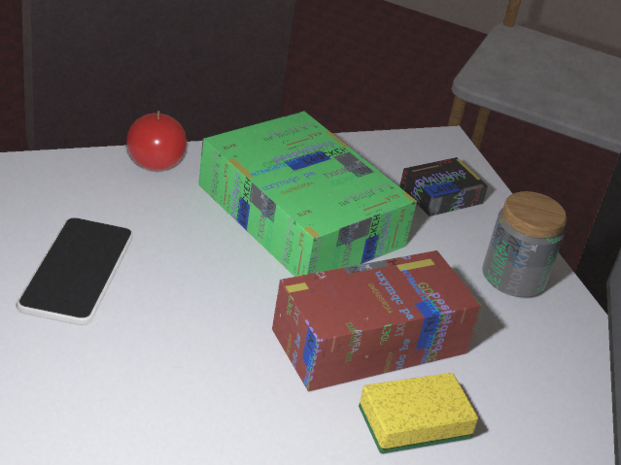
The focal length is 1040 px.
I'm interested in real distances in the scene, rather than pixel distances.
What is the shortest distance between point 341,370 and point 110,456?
230mm

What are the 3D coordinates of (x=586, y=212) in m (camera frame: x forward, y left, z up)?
(2.778, -0.748, 0.055)

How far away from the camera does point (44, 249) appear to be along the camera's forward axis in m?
1.106

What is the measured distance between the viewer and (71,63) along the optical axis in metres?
2.401

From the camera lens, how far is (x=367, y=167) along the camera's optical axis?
1.196 metres

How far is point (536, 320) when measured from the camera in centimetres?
112.3

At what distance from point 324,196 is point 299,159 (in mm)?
73

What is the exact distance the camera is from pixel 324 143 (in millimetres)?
1224

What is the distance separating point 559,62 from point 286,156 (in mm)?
1424

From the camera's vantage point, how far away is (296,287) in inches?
39.62

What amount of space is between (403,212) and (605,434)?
1.066 feet

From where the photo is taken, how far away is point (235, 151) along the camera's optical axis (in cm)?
118.3

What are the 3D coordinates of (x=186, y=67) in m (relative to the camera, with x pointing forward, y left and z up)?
(2.502, 0.298, 0.397)

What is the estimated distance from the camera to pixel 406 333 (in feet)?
3.283

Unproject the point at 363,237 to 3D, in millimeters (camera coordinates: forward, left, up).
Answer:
(1131, -58, -5)

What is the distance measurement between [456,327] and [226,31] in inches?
62.78

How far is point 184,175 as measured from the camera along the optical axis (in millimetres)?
1248

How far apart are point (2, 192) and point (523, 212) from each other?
577 millimetres
